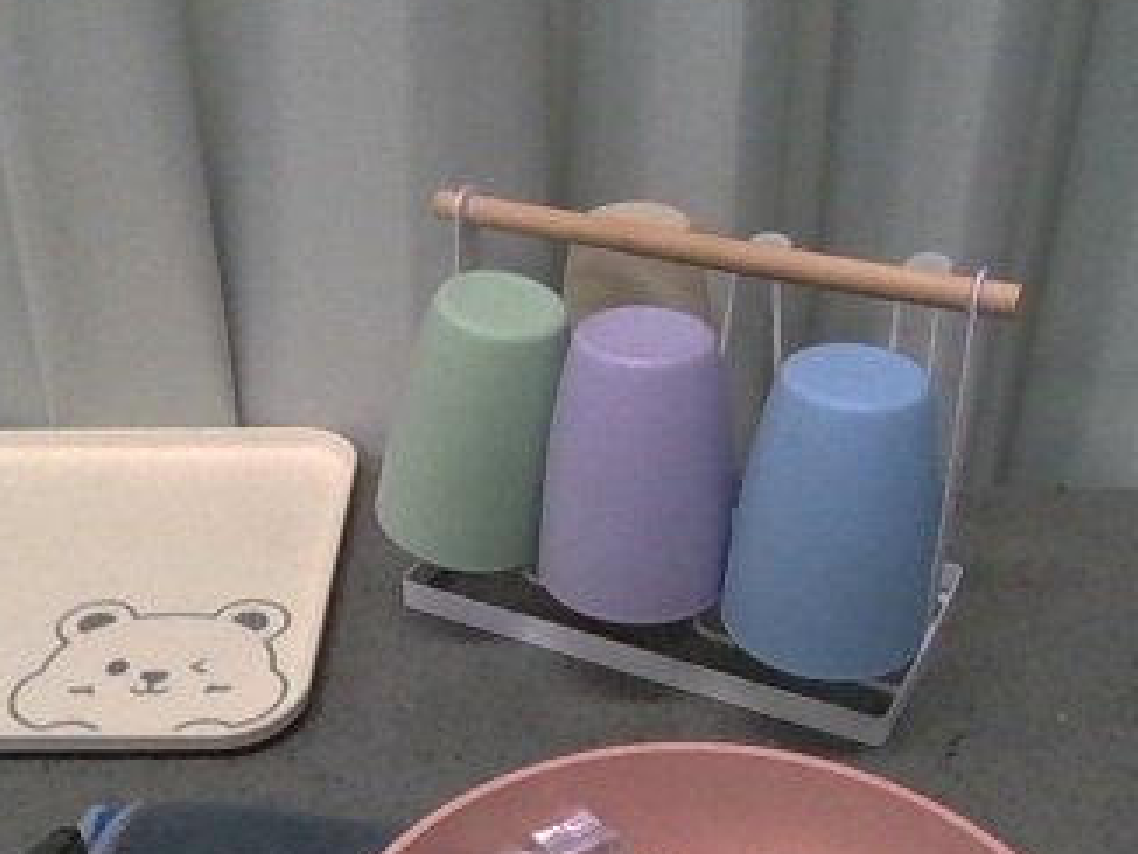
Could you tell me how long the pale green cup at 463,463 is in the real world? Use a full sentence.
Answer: The estimated length of the pale green cup at 463,463 is 12.3cm.
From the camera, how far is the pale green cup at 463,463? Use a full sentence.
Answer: The pale green cup at 463,463 sits 56.0cm from the camera.
